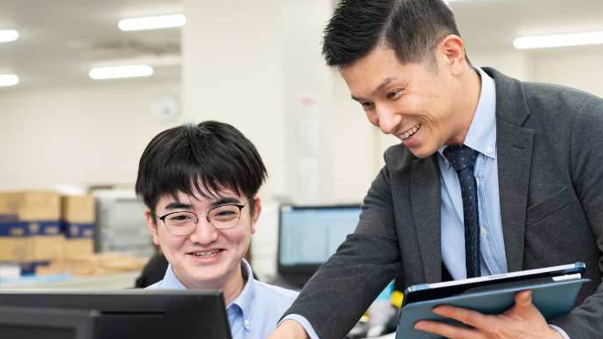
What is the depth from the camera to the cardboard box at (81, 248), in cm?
456.2
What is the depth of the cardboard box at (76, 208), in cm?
456.2
